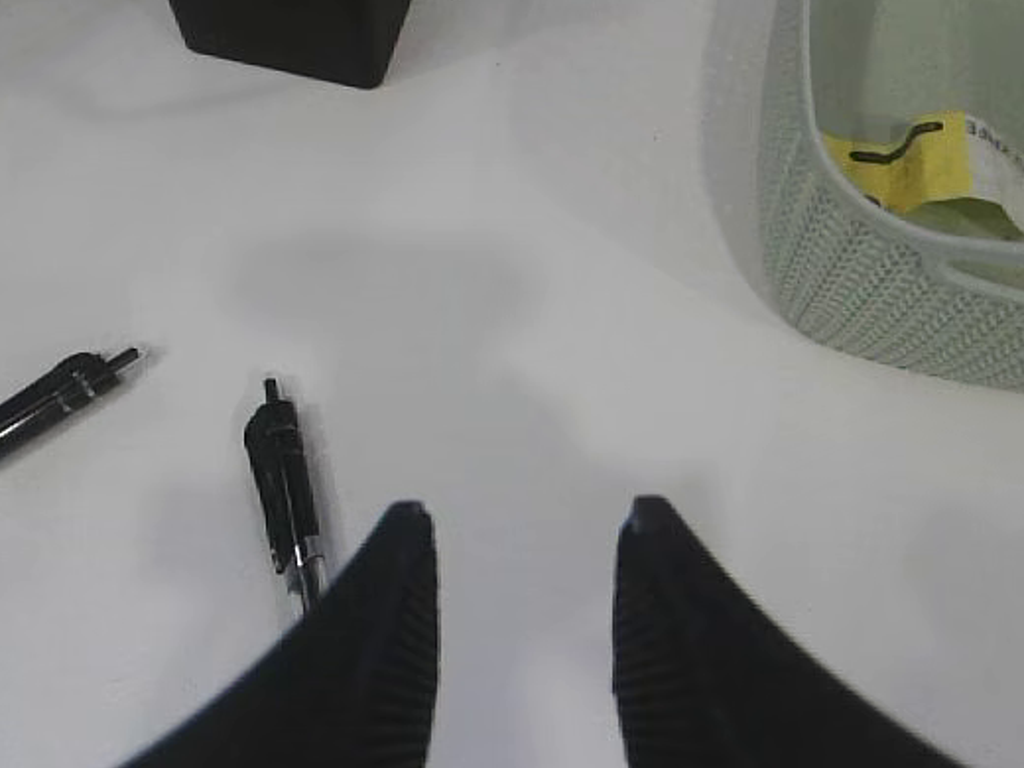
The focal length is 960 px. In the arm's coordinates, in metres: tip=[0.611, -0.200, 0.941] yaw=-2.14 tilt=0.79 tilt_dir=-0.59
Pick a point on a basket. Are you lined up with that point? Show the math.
Basket: pixel (1003, 6)
Going straight down, the gripper lands at: (497, 618)
Offset right in the image ≈ 0.194 m
Offset up in the image ≈ 0.225 m
Image right, in the arm's axes = (cos(yaw), sin(yaw)) = (cos(-2.14), sin(-2.14)) = (-0.539, -0.842)
Image up, in the arm's axes = (-sin(yaw), cos(yaw)) = (0.842, -0.539)
Move = offset right × image right + offset up × image up = 0.194 × (-0.539, -0.842) + 0.225 × (0.842, -0.539) = (0.085, -0.285) m
New position = tip + move = (0.611, -0.200) + (0.085, -0.285) = (0.696, -0.485) m
Distance to move = √(0.085² + (-0.285)²) = 0.297 m
Lined up (within 0.02 m)? 0.297 ≥ 0.02, so no
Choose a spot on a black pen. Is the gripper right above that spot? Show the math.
Black pen: pixel (83, 377)
Going straight down, the gripper lands at: (497, 618)
Offset right in the image ≈ -0.124 m
Offset up in the image ≈ 0.071 m
Image right, in the arm's axes = (cos(yaw), sin(yaw)) = (cos(-2.14), sin(-2.14)) = (-0.539, -0.842)
Image up, in the arm's axes = (-sin(yaw), cos(yaw)) = (0.842, -0.539)
Move = offset right × image right + offset up × image up = -0.124 × (-0.539, -0.842) + 0.071 × (0.842, -0.539) = (0.127, 0.066) m
New position = tip + move = (0.611, -0.200) + (0.127, 0.066) = (0.738, -0.134) m
Distance to move = √(0.127² + 0.066²) = 0.143 m
Lined up (within 0.02 m)? 0.143 ≥ 0.02, so no
